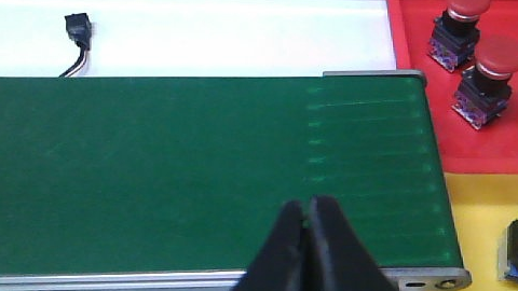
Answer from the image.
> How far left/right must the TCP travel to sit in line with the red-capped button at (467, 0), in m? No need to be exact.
right: 0.13 m
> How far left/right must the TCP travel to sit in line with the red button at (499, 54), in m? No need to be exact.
right: 0.14 m
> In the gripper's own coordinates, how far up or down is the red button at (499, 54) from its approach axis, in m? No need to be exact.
down: 0.04 m
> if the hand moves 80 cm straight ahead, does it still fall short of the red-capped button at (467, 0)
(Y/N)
N
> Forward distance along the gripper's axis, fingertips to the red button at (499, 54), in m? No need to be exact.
0.29 m
